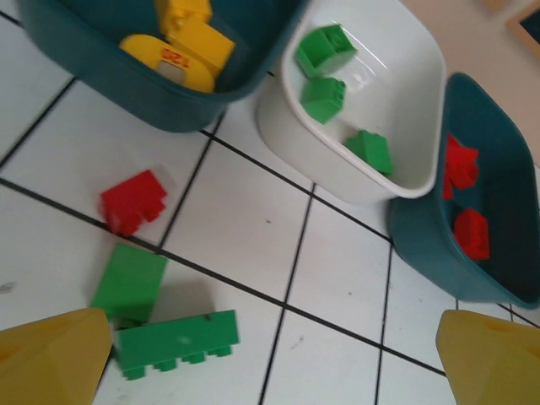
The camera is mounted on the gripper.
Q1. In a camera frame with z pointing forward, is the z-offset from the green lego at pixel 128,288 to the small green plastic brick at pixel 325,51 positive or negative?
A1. Positive

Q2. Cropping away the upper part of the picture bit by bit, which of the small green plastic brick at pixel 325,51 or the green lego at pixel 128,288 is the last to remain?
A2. The green lego

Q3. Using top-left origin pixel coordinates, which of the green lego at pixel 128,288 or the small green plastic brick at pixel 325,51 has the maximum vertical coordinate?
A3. The green lego

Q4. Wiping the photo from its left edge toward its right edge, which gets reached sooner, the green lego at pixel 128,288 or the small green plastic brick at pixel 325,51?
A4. The green lego

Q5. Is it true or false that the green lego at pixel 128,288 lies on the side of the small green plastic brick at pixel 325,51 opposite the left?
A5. False

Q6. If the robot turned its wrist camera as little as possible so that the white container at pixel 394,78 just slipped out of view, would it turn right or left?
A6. Left

